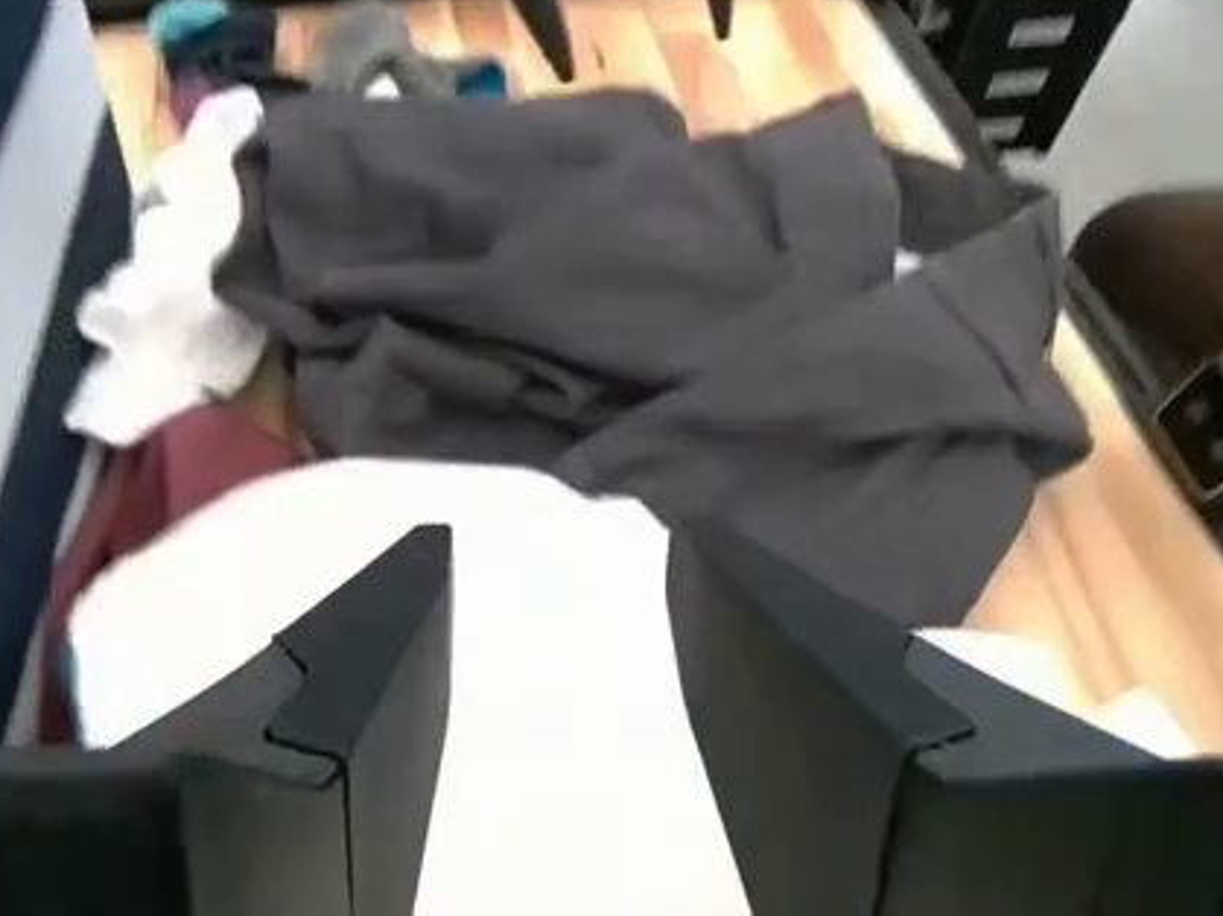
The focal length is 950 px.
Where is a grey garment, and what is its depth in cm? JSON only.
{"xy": [573, 293], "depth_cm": 36.4}
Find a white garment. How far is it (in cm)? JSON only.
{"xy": [182, 345], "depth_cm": 39.7}
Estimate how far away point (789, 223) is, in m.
0.393
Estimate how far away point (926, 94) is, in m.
0.554
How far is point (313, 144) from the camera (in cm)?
43.8
